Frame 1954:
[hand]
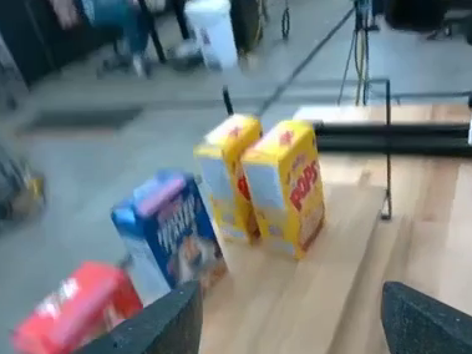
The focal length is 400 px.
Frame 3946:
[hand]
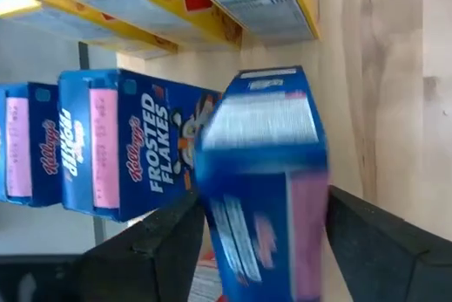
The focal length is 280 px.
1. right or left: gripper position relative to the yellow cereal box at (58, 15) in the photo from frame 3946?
right
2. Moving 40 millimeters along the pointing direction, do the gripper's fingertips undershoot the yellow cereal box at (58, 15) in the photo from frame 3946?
yes
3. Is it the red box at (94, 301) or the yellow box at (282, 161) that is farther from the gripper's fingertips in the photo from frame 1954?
the yellow box
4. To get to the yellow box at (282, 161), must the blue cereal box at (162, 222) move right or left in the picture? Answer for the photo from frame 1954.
right
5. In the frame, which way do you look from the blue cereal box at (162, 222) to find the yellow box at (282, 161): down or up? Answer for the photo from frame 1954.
up
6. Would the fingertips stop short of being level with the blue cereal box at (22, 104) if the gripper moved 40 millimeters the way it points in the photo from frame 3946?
yes
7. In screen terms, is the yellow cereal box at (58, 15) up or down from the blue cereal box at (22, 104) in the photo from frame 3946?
up
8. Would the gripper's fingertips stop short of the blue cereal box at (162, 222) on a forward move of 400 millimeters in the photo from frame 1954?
no
